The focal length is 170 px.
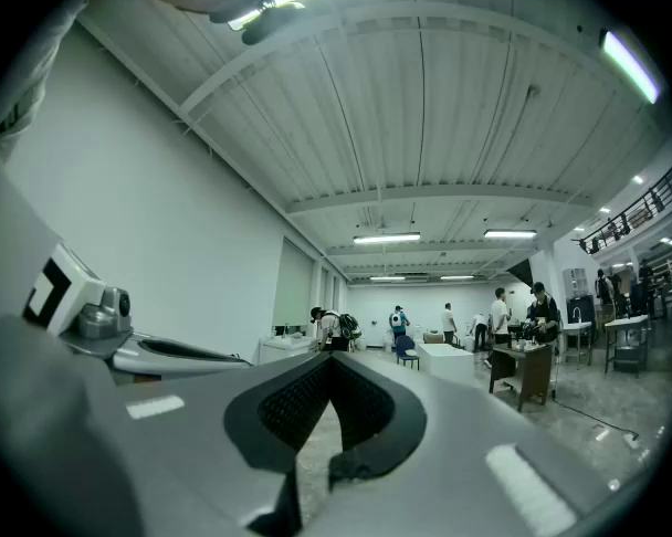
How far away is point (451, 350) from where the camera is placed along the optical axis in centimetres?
247.0

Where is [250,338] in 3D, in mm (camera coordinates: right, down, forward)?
(-1044, 863, 1813)

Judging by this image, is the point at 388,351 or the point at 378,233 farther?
the point at 388,351

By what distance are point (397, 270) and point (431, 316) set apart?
1730 millimetres

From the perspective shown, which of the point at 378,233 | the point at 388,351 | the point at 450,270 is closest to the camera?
the point at 378,233

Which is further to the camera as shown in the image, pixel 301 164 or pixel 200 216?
pixel 301 164

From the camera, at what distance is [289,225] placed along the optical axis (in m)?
2.76

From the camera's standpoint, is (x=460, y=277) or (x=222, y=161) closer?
(x=222, y=161)

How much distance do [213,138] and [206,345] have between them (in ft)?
6.39

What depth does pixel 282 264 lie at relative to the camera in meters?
2.72

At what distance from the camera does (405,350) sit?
298.8cm

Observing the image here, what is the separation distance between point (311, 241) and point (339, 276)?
192.3 cm

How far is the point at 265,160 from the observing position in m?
1.63

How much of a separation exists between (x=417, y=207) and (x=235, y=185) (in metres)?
2.46

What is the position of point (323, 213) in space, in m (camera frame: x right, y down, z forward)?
(-0.206, -0.899, 2.655)

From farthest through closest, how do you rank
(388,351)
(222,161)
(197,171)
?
1. (388,351)
2. (222,161)
3. (197,171)

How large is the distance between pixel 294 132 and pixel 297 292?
2606 millimetres

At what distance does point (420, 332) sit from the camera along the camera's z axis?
4.61 m

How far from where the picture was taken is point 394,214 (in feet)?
8.34

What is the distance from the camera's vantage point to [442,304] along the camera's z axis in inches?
172.88

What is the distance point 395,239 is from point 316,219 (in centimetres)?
136.1

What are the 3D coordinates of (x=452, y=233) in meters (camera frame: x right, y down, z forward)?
(2.260, -0.673, 2.839)

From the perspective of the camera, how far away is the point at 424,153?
140.9cm
